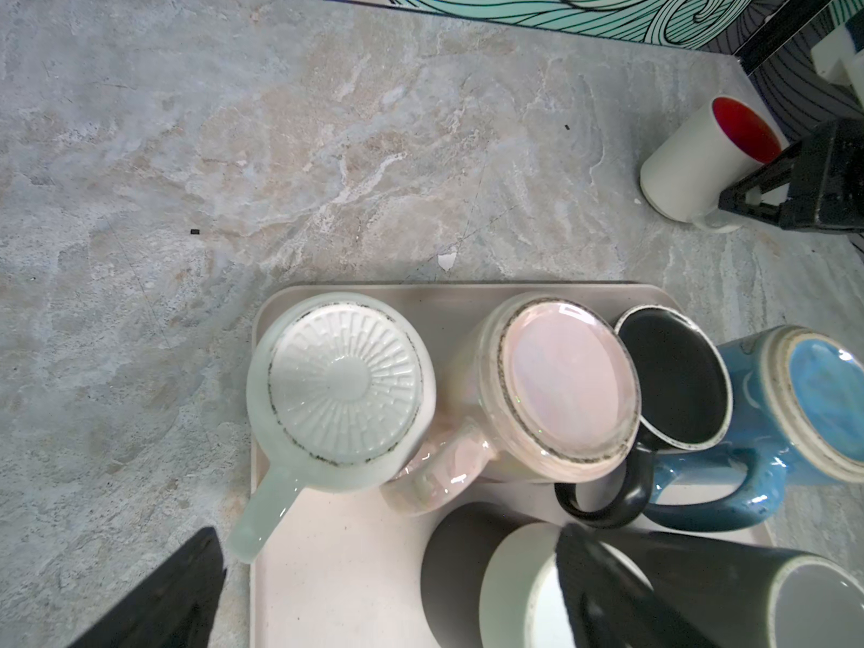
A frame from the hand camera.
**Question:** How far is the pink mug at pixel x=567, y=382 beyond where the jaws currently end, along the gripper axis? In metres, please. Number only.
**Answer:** 0.081

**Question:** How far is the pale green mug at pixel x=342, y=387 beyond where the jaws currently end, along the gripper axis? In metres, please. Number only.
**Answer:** 0.080

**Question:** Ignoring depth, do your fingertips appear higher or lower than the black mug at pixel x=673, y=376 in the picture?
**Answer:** lower

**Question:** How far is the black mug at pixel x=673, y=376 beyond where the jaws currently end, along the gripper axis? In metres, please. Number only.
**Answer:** 0.115

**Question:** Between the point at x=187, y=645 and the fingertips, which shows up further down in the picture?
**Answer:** the point at x=187, y=645

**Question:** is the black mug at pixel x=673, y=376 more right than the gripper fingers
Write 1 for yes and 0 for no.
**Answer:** 1

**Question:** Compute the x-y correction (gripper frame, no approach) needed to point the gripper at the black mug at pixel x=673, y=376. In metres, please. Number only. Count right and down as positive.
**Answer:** (0.166, 0.029)

